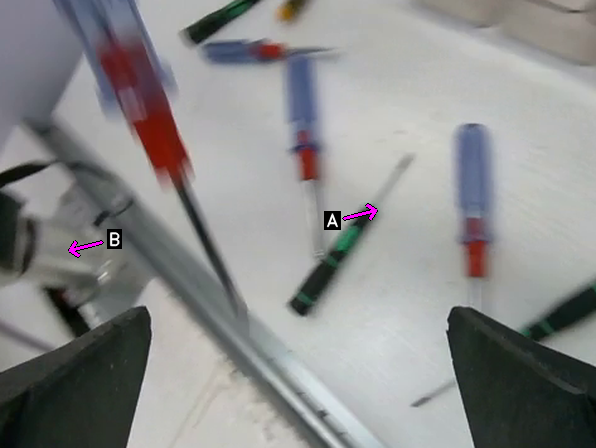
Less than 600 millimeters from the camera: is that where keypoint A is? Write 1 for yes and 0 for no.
1

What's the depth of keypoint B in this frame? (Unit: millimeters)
479 millimeters

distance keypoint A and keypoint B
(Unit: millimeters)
301 millimeters

